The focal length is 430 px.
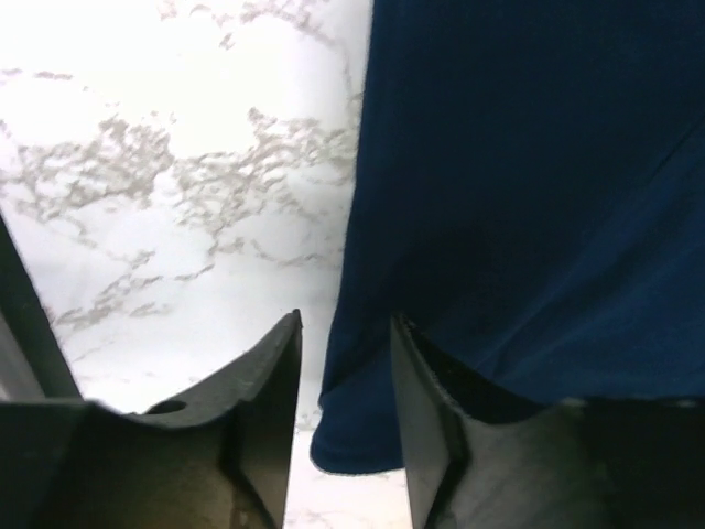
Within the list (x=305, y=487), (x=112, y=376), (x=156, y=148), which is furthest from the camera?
(x=305, y=487)

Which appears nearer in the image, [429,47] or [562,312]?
[429,47]

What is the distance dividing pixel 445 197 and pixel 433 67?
38mm

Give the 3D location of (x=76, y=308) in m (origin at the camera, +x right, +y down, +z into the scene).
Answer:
(-0.112, 0.017, 0.175)

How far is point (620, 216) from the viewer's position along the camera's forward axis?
13.0 cm

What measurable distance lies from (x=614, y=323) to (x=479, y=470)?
0.132m

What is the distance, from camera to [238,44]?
105 mm

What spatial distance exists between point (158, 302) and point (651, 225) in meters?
0.175

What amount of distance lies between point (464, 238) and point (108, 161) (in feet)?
0.367

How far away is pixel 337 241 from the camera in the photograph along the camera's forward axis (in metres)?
0.146

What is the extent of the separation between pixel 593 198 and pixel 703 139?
29mm

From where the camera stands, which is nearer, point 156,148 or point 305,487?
point 156,148

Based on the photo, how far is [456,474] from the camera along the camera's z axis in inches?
2.41

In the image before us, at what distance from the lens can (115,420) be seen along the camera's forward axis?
39 millimetres

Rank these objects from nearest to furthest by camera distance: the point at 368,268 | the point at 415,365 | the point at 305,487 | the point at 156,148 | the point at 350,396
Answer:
1. the point at 415,365
2. the point at 156,148
3. the point at 368,268
4. the point at 350,396
5. the point at 305,487

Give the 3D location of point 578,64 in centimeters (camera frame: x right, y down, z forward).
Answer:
(5.5, -4.9, 10.3)

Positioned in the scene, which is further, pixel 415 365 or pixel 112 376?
pixel 112 376

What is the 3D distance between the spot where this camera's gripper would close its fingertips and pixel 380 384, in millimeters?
46

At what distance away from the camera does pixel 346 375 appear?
0.601ft

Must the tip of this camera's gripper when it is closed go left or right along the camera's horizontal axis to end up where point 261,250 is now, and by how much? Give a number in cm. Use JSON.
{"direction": "left", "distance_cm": 2.9}

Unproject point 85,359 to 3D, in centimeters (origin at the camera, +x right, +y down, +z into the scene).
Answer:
(-12.4, 4.4, 20.0)

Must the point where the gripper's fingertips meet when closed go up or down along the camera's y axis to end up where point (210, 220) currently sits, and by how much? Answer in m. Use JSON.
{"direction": "up", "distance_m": 0.036}

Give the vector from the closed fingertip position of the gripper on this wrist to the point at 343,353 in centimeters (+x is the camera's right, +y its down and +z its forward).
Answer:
(-0.1, 1.5, 2.6)

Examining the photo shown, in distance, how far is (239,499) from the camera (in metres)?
0.068

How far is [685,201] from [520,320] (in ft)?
0.204

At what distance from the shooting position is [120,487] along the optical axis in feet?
0.131

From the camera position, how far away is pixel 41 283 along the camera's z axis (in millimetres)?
166
